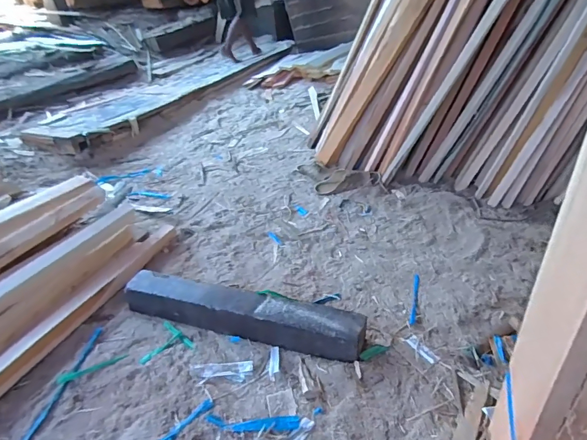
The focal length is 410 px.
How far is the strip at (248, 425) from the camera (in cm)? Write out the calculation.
Opposite edges: (207, 421), (300, 422)
Physical size: about 19.8 cm
Size in pixels = sqrt((300 - 207)^2 + (422 - 421)^2) = 93 px
Depth = focal length * physical size / size in pixels = 410 * 19.8 / 93 = 87.3 cm
